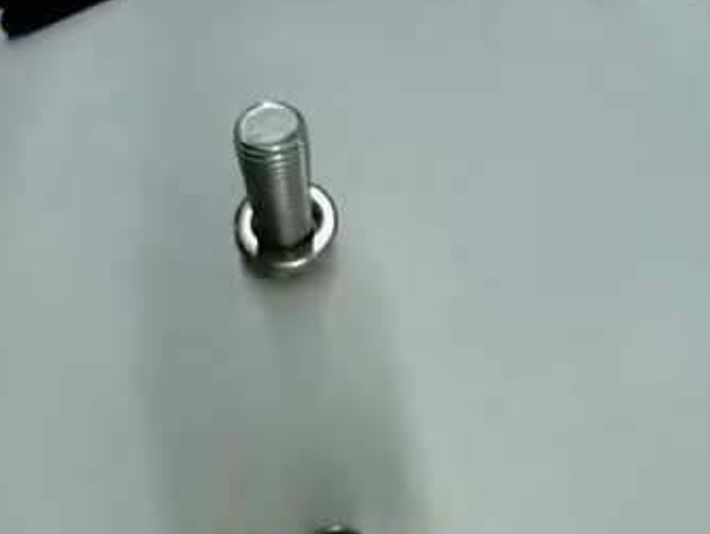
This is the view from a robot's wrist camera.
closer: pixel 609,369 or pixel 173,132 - pixel 609,369
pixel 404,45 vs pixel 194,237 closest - pixel 194,237
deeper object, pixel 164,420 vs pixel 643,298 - pixel 643,298
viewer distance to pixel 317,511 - 13 centimetres
